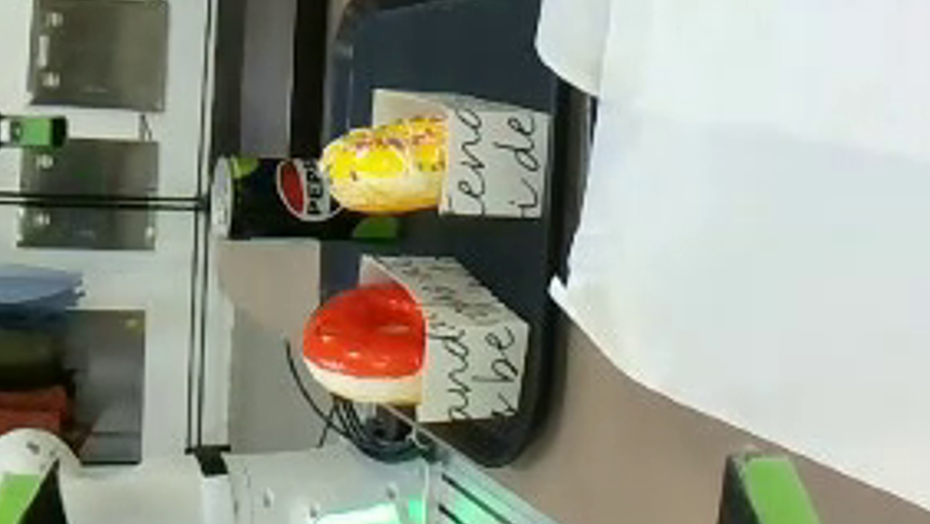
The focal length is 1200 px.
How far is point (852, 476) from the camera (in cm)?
34.0
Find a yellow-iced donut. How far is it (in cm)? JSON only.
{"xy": [380, 169], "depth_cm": 56.0}
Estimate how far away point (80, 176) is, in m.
3.82
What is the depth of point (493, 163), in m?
0.53
